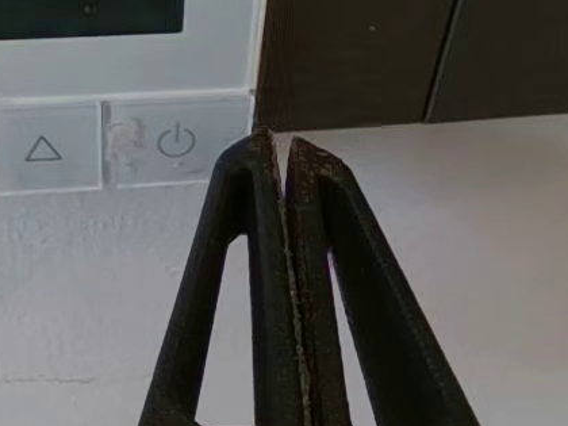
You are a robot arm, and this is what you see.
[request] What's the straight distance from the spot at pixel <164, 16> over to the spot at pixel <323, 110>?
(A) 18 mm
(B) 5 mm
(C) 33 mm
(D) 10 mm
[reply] C
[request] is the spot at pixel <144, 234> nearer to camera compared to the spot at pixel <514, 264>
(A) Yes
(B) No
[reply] A
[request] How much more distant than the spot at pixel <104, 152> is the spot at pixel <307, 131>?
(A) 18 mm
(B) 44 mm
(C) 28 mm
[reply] C
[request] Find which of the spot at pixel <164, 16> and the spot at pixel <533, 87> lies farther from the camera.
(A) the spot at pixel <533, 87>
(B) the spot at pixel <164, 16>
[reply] A
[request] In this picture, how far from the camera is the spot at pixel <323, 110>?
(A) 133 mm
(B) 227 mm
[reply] A
